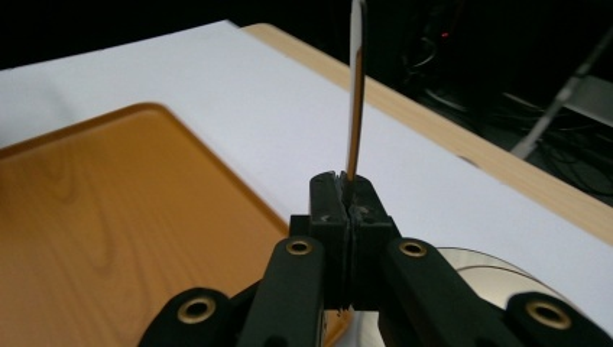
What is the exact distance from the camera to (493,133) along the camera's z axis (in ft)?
5.032

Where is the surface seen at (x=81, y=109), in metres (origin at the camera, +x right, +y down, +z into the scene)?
(-0.302, -0.086, 0.419)

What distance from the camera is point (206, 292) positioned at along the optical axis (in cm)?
6.1

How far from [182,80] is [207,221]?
27.9cm

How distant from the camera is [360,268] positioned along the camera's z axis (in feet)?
0.254

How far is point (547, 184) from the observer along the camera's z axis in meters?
0.406

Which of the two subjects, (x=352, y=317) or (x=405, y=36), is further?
(x=405, y=36)

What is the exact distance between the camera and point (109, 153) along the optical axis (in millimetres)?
362

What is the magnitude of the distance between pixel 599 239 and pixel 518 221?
10.8 centimetres

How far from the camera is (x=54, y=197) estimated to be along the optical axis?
12.42 inches

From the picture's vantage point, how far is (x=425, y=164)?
0.386 metres

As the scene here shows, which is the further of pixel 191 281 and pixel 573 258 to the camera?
pixel 573 258

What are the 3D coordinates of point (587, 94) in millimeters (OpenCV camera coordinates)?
(1134, -317, 1257)

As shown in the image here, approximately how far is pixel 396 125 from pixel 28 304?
42.8cm

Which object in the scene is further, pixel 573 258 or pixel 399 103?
pixel 399 103

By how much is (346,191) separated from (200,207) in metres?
0.254

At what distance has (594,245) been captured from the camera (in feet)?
1.047

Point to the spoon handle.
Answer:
(354,109)
